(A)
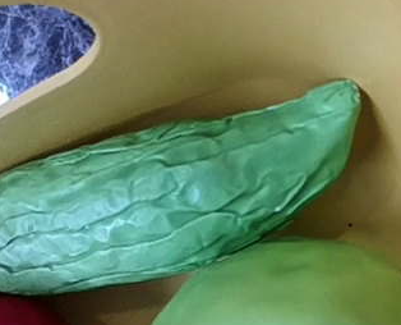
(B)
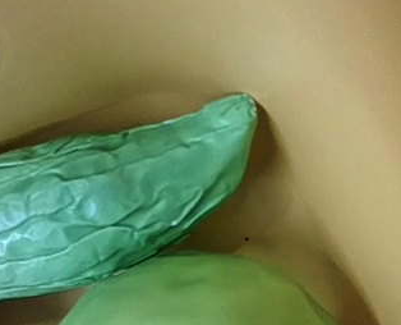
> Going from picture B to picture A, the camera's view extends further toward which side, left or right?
left
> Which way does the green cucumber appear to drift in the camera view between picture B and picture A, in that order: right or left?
right
